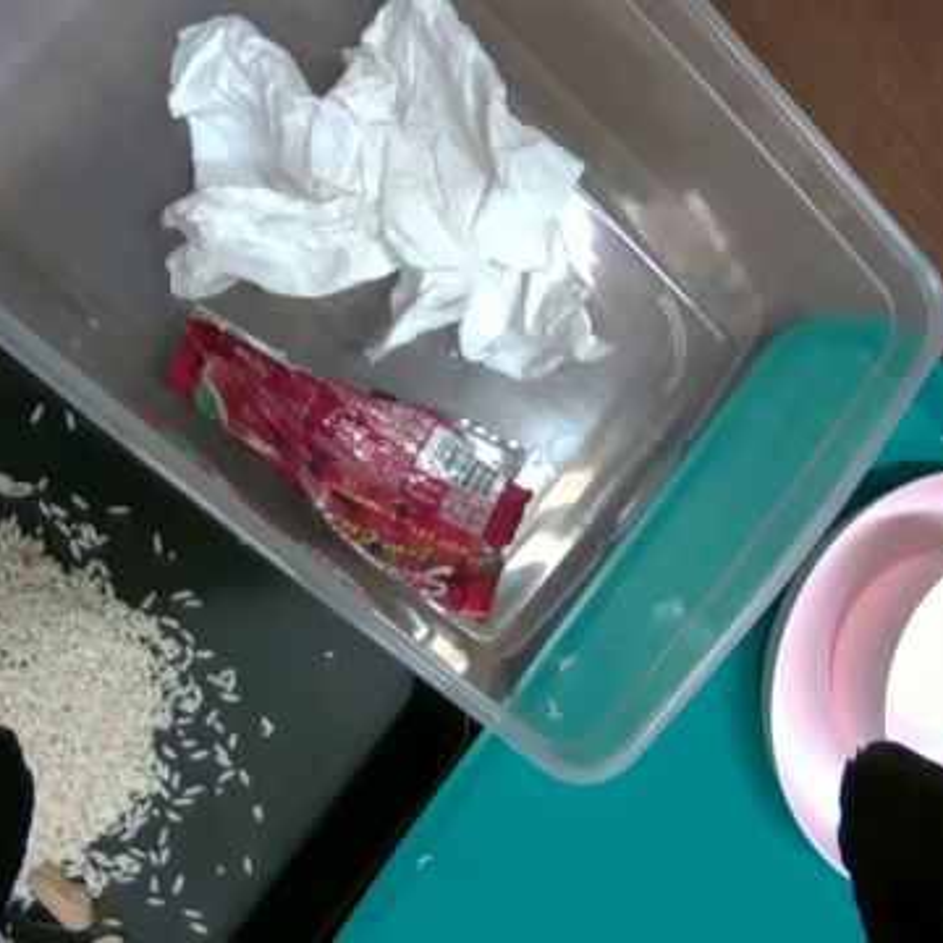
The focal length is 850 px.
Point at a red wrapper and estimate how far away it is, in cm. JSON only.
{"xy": [404, 480], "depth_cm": 30.5}
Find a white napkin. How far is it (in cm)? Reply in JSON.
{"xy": [375, 179], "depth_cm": 26.2}
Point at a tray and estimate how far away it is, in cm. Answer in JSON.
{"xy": [661, 855], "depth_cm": 35.5}
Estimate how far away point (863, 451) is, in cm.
24.6
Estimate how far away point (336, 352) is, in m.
0.302
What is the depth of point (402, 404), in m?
0.303
